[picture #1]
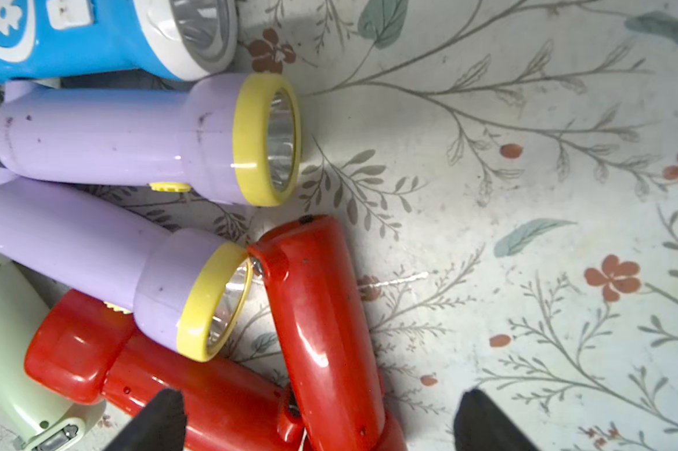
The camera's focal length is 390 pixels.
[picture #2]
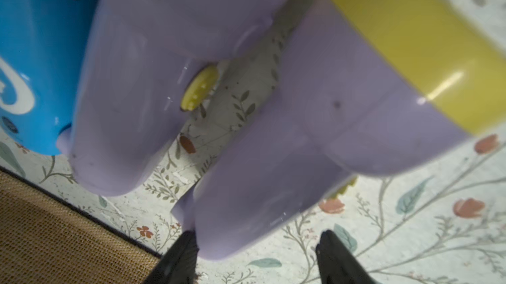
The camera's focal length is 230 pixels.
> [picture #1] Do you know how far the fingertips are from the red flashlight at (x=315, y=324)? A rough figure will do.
approx 5 cm
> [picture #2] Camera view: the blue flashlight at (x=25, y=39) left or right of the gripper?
The answer is left.
